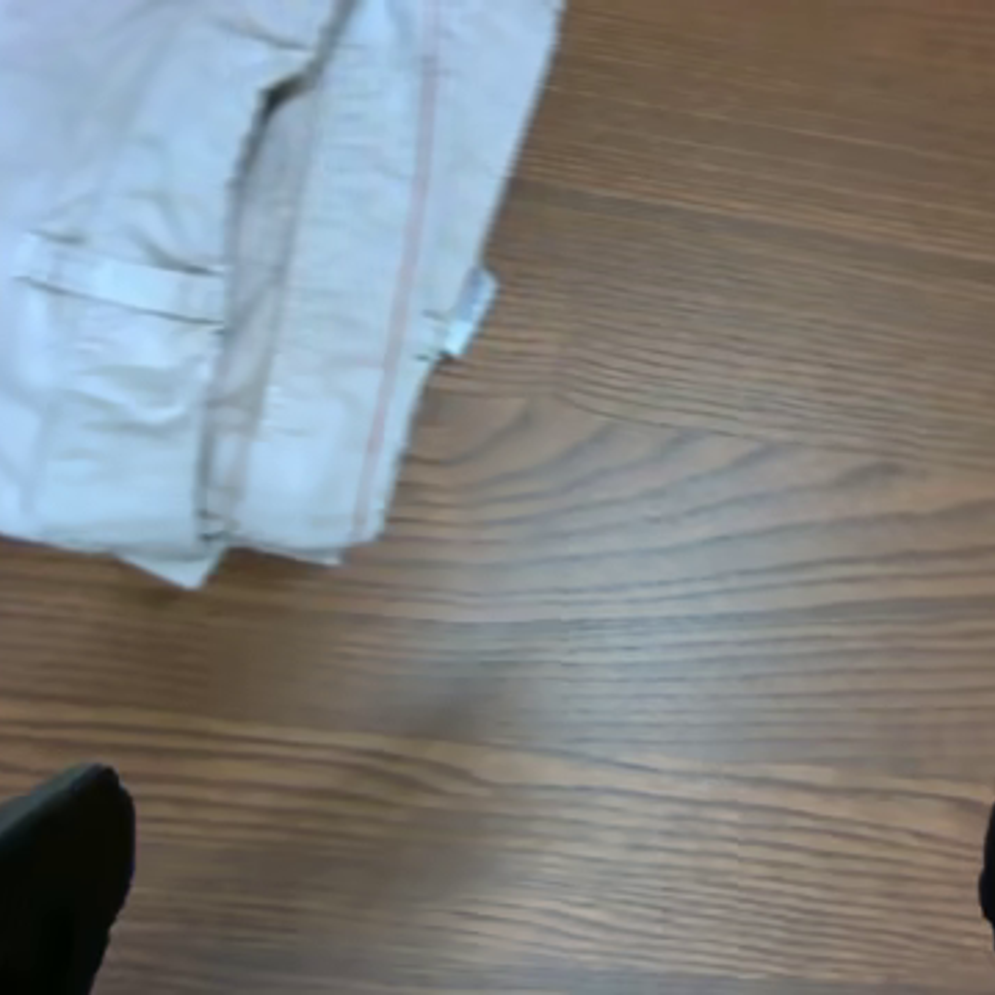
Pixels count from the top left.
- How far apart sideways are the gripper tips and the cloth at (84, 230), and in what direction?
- Left 12.8 centimeters
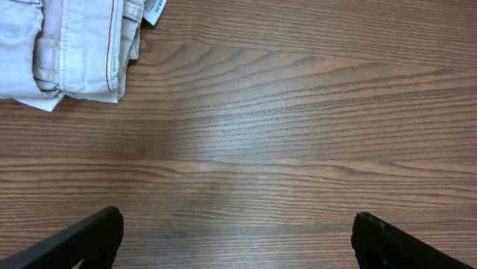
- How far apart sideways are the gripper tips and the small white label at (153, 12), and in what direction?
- Left 8.4 centimeters
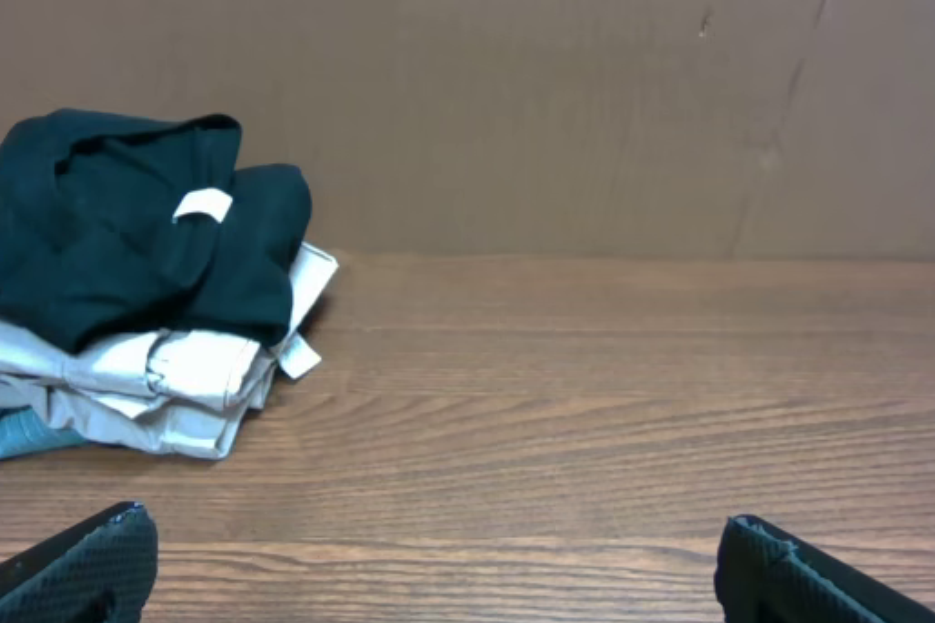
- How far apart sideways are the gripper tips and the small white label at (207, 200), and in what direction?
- Left 15.3 centimeters
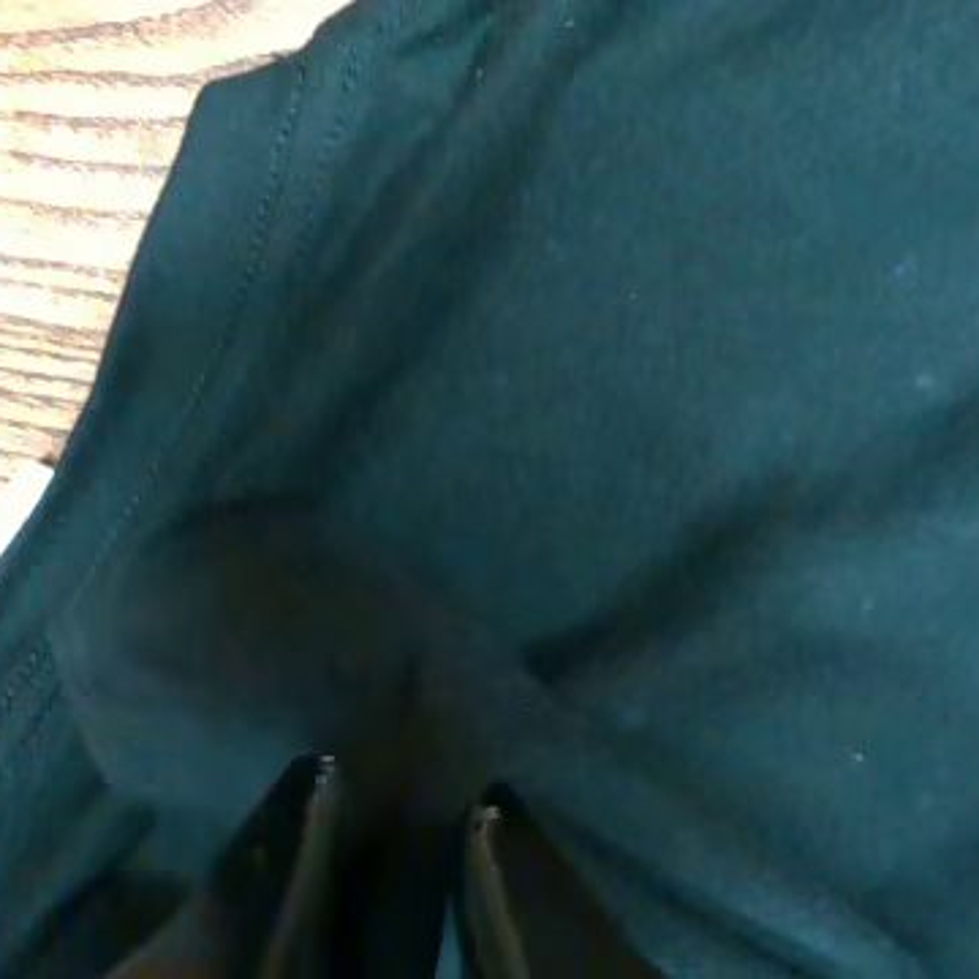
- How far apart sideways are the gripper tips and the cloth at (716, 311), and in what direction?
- Right 5.5 centimeters
